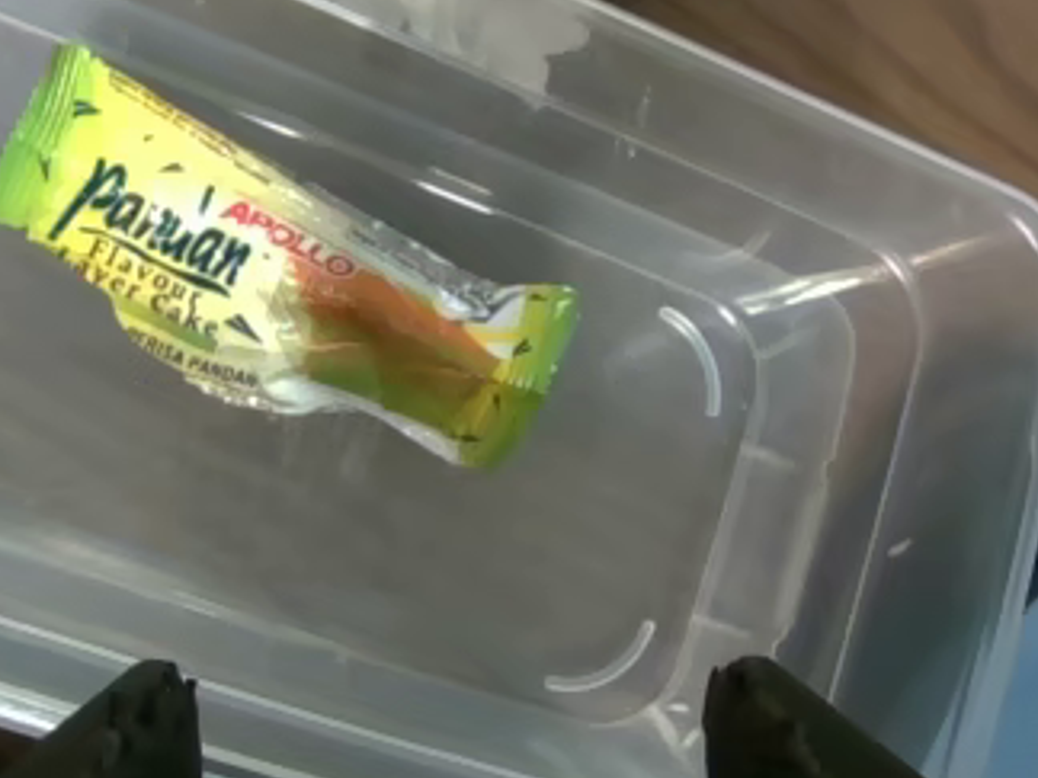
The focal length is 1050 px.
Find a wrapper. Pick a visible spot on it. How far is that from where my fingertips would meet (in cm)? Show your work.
Where the fingertips would meet: pixel (433, 716), depth ≈ 9.5 cm
Wrapper: pixel (277, 296), depth ≈ 23.4 cm
Ahead = object depth - fingertip depth = 23.4 - 9.5 = 13.9 cm
Right of the fingertips ≈ -3.6 cm
Down from the fingertips ≈ -4.5 cm
Straight-line distance = sqrt(ahead^2 + right^2 + down^2) = sqrt(13.9^2 + (-3.6)^2 + (-4.5)^2) = 15.0 cm
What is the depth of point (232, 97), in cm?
25.7
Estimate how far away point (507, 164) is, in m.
0.264
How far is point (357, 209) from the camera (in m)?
0.260
